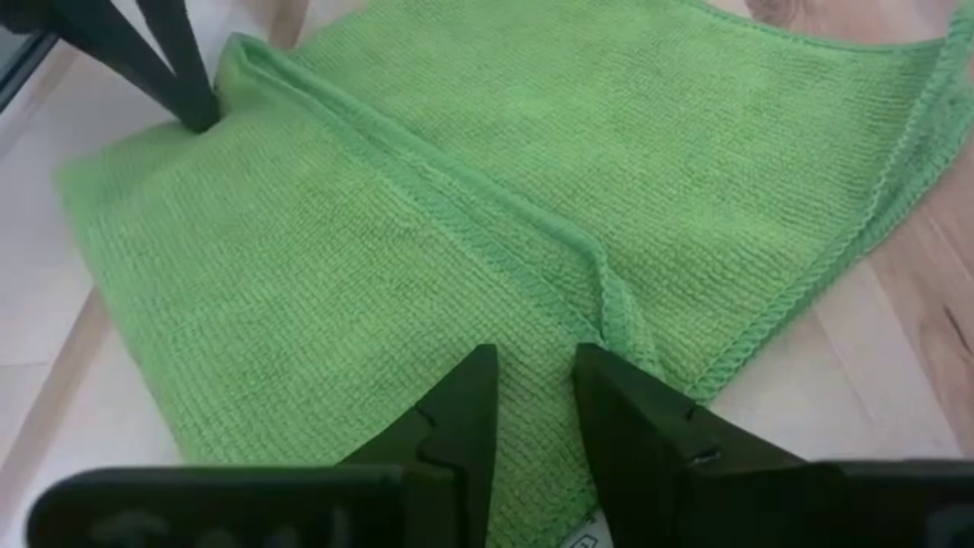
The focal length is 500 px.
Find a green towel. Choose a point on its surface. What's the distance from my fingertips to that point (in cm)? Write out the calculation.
Where the fingertips would meet: pixel (536, 360), depth ≈ 10.9 cm
Green towel: pixel (539, 175), depth ≈ 14.6 cm
Forward = object depth - fingertip depth = 14.6 - 10.9 = 3.7 cm
Right of the fingertips ≈ 0.4 cm
Down from the fingertips ≈ -4.8 cm
Total distance = √(forward² + right² + down²) = √(3.7² + 0.4² + (-4.8)²) = 6.1 cm
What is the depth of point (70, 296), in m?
0.15
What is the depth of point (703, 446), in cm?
6.3
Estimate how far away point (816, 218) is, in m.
0.12
